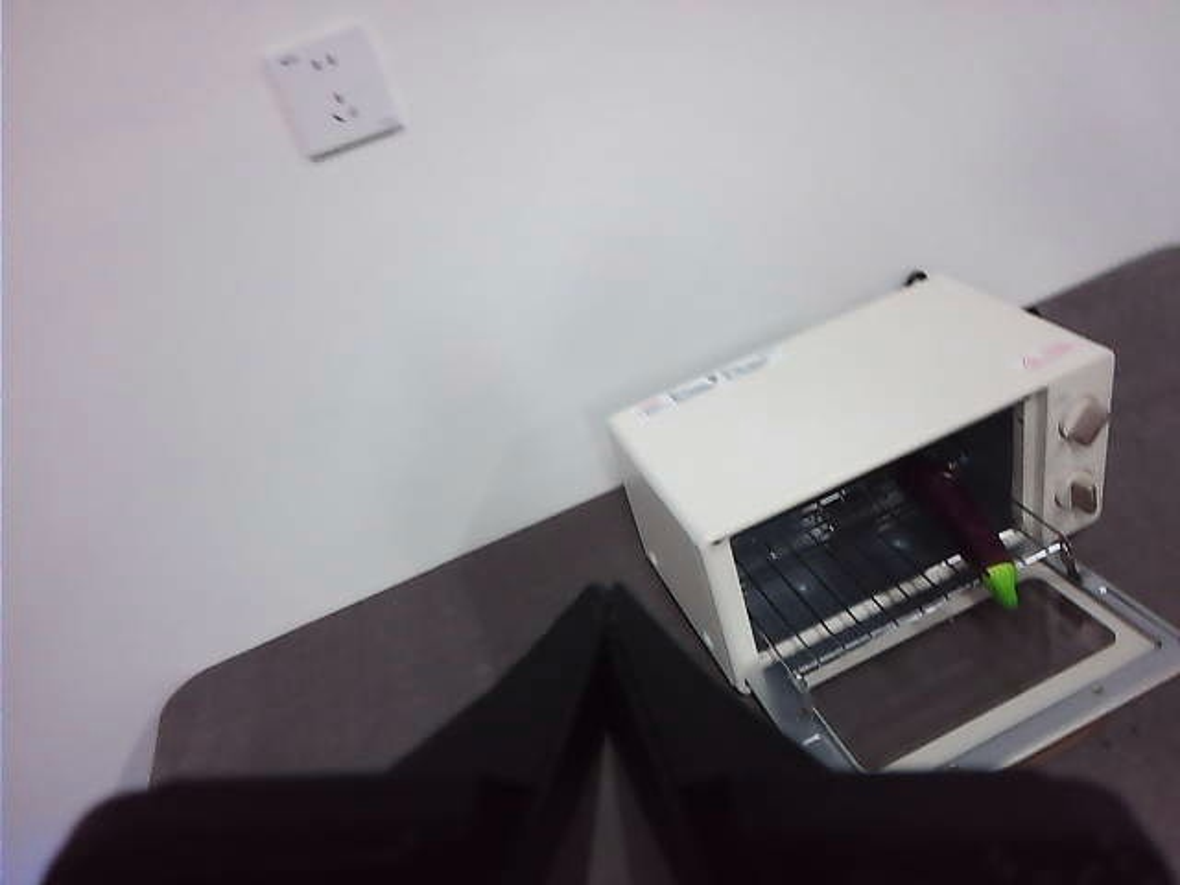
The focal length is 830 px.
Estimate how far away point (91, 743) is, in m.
0.929
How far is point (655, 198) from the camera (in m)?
0.859
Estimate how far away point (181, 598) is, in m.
0.891
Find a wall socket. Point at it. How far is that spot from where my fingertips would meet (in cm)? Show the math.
Where the fingertips would meet: pixel (610, 644), depth: about 12.3 cm
Wall socket: pixel (329, 83), depth: about 71.3 cm
Ahead = object depth - fingertip depth = 71.3 - 12.3 = 59.0 cm
Right of the fingertips: about -23.4 cm
Down from the fingertips: about -33.5 cm
Straight-line distance = sqrt(ahead^2 + right^2 + down^2) = sqrt(59.0^2 + (-23.4)^2 + (-33.5)^2) = 71.8 cm
